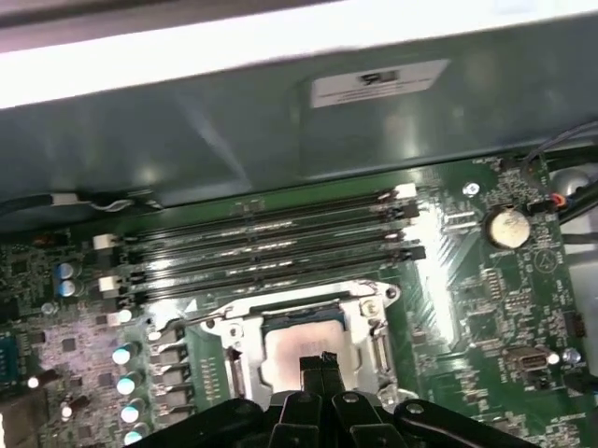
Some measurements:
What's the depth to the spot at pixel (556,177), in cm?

roughly 21 cm

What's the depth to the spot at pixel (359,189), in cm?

roughly 19 cm

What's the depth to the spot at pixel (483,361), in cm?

roughly 19 cm

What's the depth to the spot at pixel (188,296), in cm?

roughly 19 cm

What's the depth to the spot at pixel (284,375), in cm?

roughly 18 cm

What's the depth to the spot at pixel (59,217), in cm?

roughly 18 cm

